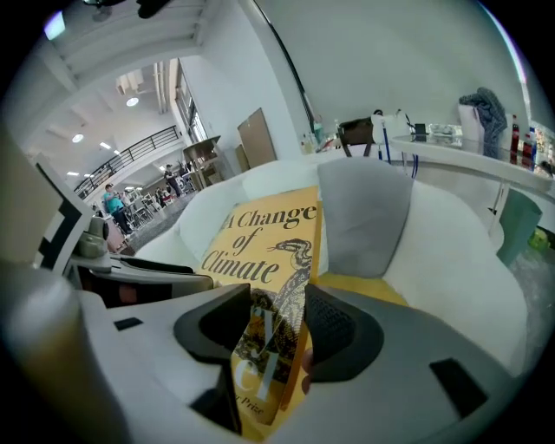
| the grey pillow @ (364, 217) depth estimate | 27 cm. |
| more distant: the book @ (264, 260) or the surface at (290, 203) | The surface at (290, 203). |
| the grey pillow @ (364, 217)–the book @ (264, 260) distance | 26 cm. |
| the surface at (295, 157) ↔ the surface at (202, 241) distance | 116 cm. |
| measured depth of the surface at (227, 166) | 191 cm. |
| the surface at (228, 171) depth from viewpoint | 201 cm. |
